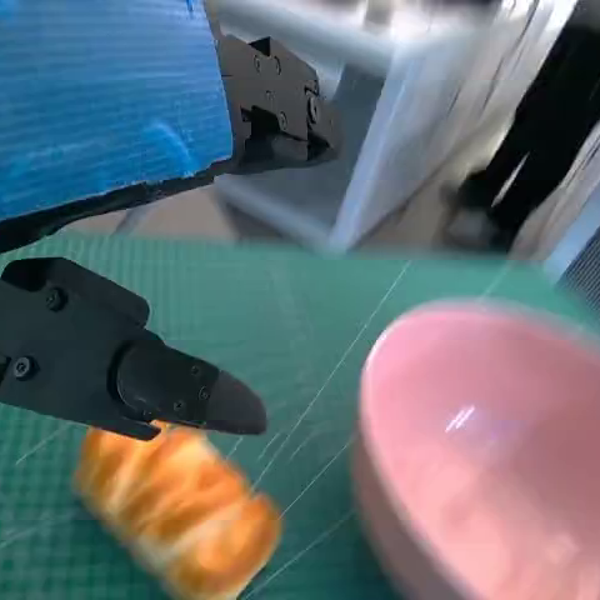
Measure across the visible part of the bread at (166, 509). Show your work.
Actual span ≈ 6.5 cm
Edges: (127, 549), (221, 455)
Span in pixels = √((221 − 127)² + (549 − 455)²) = 133 px
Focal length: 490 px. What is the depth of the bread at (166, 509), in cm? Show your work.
Depth = focal length × actual span ÷ span in pixels = 490 × 6.5 ÷ 133 = 23.9 cm
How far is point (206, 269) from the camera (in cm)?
43.5
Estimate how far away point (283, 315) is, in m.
0.41
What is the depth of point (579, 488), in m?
0.29
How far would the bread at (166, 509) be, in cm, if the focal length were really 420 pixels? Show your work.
Depth = focal length × actual span ÷ span in pixels = 420 × 6.5 ÷ 133 = 20.5 cm
